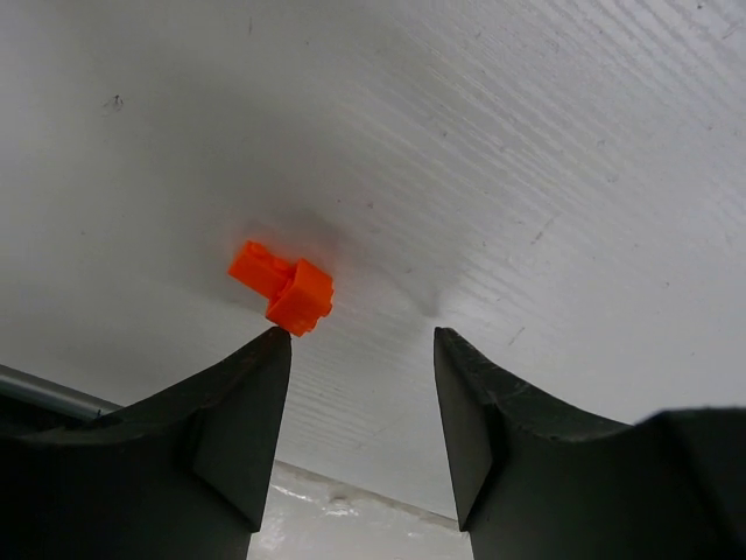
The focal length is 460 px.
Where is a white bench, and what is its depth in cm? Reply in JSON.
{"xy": [525, 153], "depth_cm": 12.5}
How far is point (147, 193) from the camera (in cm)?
13.1
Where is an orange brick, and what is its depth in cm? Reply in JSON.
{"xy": [283, 286], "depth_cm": 13.9}
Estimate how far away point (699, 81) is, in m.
0.115
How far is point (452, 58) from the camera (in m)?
0.112
